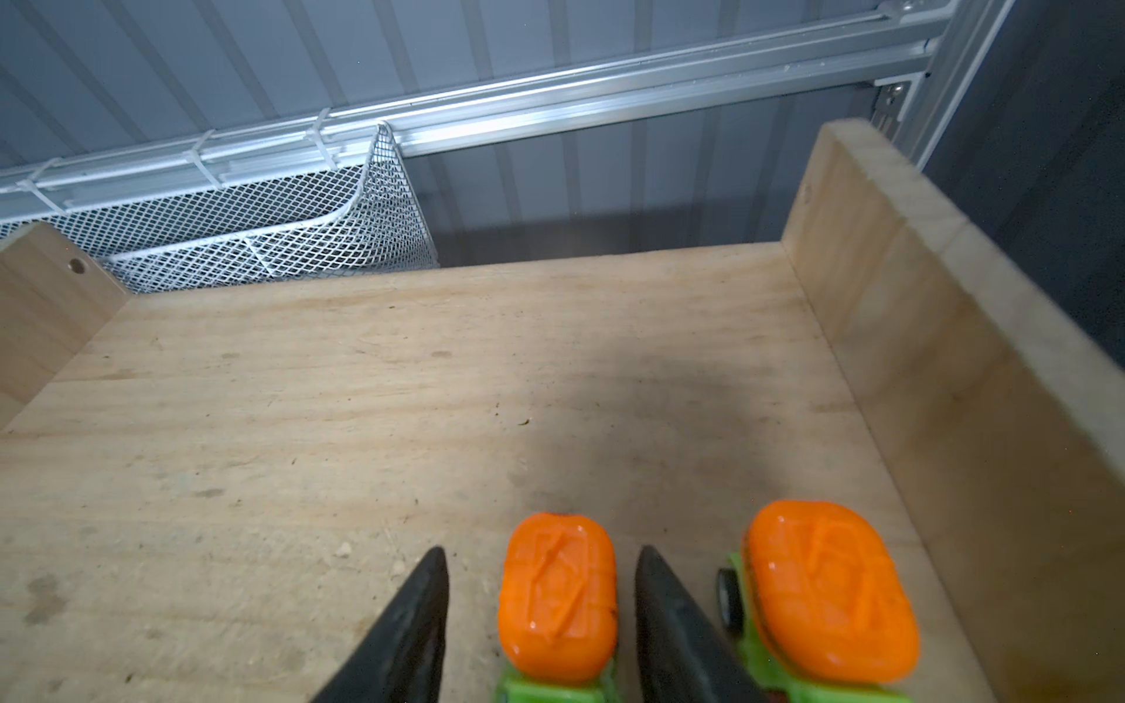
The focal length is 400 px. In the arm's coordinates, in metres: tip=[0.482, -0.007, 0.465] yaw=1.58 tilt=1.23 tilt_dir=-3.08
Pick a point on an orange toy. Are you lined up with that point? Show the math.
Orange toy: at (560, 565)
Spot straight below the gripper: (537, 567)
Error right in the image: about 0.006 m
Error up in the image: about -0.003 m
Image right, in the arm's axes = (cos(yaw), sin(yaw)) = (cos(1.58), sin(1.58)) = (-0.009, 1.000)
Image up, in the arm's axes = (-sin(yaw), cos(yaw)) = (-1.000, -0.009)
Move = error right * image right + error up * image up = 0.006 * (-0.009, 1.000) + (-0.003) * (-1.000, -0.009) = (0.003, 0.006) m
New position = tip + move = (0.482, -0.007) + (0.003, 0.006) = (0.485, -0.001) m
Length of the move = sqrt(0.003^2 + 0.006^2) = 0.007 m
Lined up (within 0.02 m)? 0.007 < 0.02, so yes
